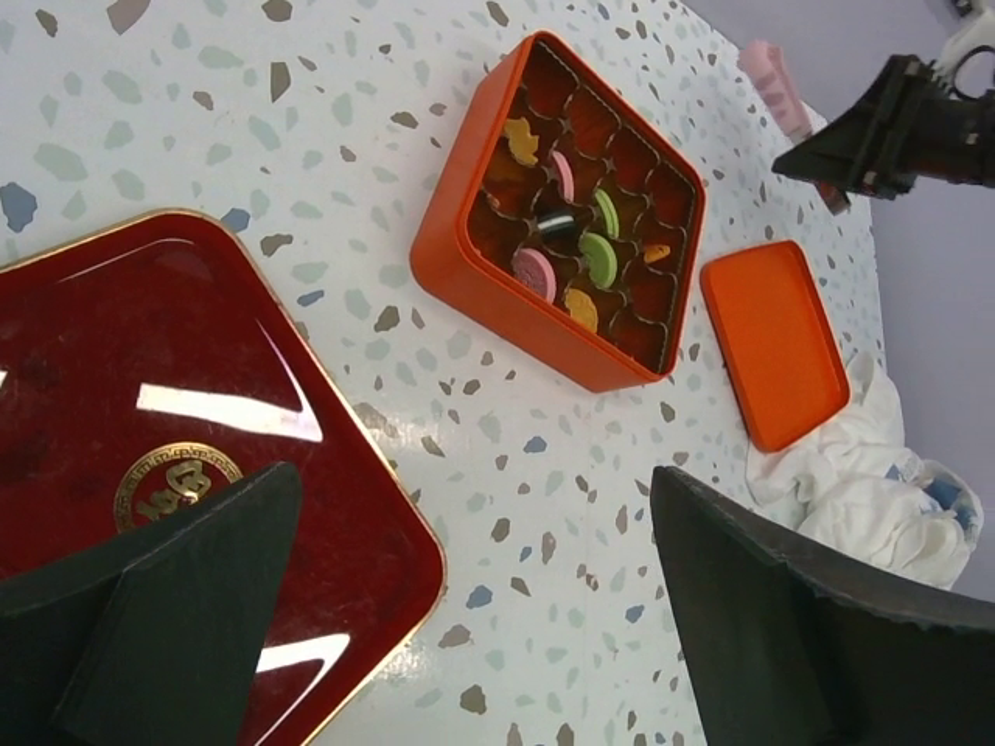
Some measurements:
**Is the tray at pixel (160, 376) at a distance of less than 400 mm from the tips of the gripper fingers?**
Yes.

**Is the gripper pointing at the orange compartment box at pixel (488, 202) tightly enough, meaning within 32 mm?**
No.

